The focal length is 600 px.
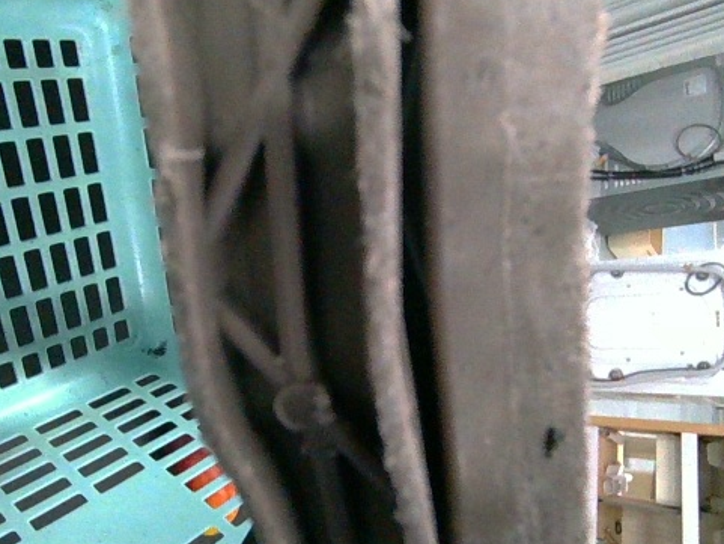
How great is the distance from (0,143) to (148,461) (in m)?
0.162

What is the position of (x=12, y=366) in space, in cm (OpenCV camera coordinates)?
(-17.5, 4.7, 29.0)

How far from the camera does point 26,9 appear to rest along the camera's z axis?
0.269m

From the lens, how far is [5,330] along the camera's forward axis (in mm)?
285

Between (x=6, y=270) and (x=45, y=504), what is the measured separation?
112 mm

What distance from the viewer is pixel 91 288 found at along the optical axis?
12.47 inches

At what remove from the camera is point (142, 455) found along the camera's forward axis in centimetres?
27.5

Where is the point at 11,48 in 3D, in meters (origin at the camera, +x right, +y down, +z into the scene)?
(-0.160, -0.101, 0.270)

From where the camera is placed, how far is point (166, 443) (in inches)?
11.12

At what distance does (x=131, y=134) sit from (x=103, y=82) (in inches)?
1.15

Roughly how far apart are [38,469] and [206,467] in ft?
0.257

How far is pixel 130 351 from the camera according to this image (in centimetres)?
33.9

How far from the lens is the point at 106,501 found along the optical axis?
250 mm

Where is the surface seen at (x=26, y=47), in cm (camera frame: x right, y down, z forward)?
(-15.5, -10.4, 27.5)

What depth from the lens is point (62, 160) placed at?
0.294 m

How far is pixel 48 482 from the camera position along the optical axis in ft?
0.849
